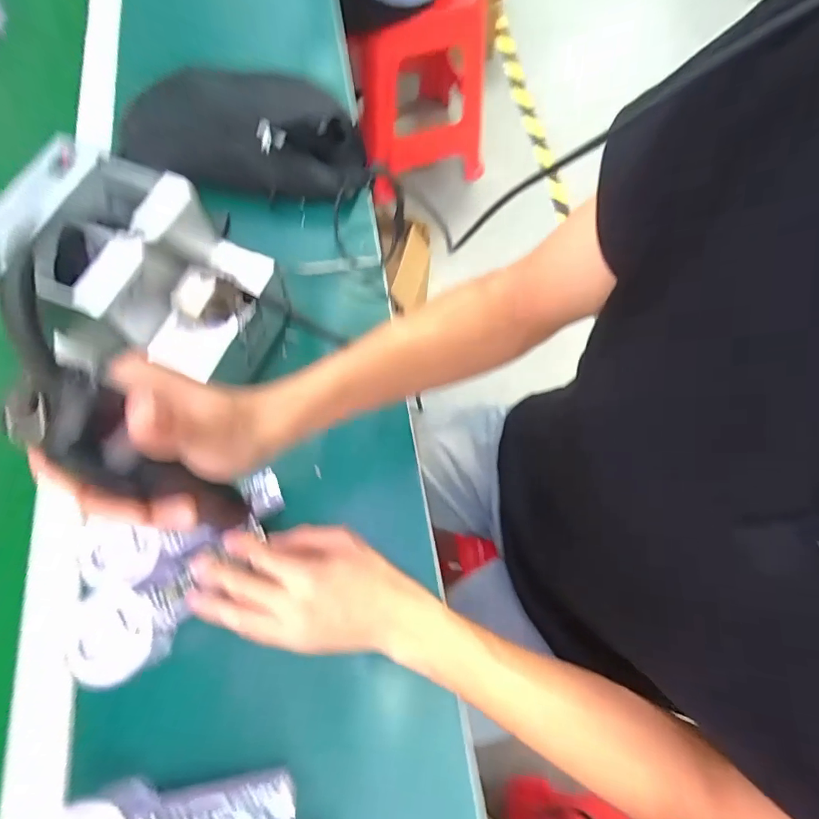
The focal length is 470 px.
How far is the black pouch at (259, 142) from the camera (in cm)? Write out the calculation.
Opposite edges: (121, 121), (364, 147)
Real span ≈ 27.0 cm
Span in pixels = √((364 − 121)² + (147 − 121)²) = 244 px
Depth = focal length × real span ÷ span in pixels = 470 × 27.0 ÷ 244 = 52.0 cm
